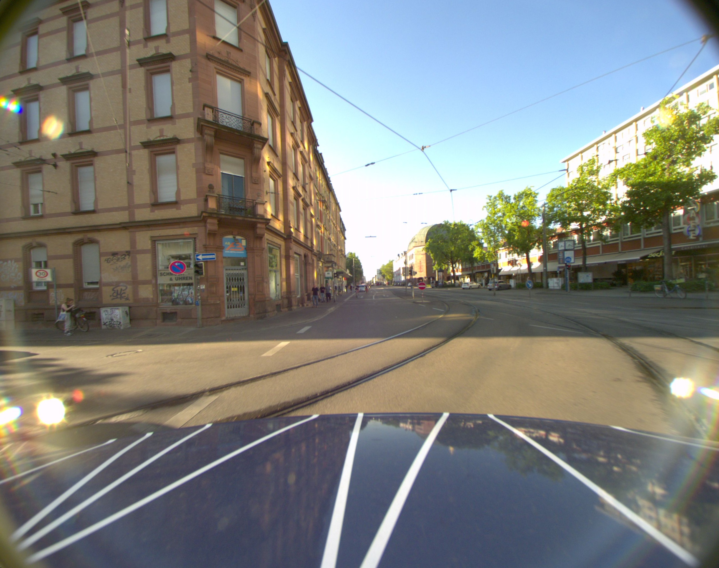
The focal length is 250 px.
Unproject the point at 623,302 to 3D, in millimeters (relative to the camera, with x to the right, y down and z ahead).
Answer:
(16899, 992, 16249)

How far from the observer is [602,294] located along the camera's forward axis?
75.7 feet

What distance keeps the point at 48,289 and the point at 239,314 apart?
32.0 ft

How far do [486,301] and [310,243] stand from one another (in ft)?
50.8

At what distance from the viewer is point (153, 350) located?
8113mm

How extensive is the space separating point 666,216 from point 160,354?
112 ft

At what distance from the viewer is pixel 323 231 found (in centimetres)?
2945

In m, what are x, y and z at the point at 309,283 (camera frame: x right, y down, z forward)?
(-4.35, -0.25, 21.30)

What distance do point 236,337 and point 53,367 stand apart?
4494 mm

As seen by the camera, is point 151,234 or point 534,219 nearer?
point 151,234

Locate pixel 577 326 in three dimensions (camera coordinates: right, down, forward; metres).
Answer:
(7.45, 1.37, 8.69)

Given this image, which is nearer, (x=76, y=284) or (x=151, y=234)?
(x=151, y=234)

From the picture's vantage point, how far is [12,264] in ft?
42.9

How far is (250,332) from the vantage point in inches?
407

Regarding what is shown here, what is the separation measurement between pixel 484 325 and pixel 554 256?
125 feet

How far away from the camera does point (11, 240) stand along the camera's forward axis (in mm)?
12974

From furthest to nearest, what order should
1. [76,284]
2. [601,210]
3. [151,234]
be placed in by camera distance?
[601,210], [76,284], [151,234]

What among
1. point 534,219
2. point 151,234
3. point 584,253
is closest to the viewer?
point 151,234

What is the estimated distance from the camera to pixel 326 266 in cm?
3004

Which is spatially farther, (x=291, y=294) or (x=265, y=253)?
(x=291, y=294)

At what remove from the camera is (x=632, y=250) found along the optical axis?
2696 cm

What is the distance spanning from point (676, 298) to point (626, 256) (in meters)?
14.6

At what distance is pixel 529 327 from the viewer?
29.2 ft
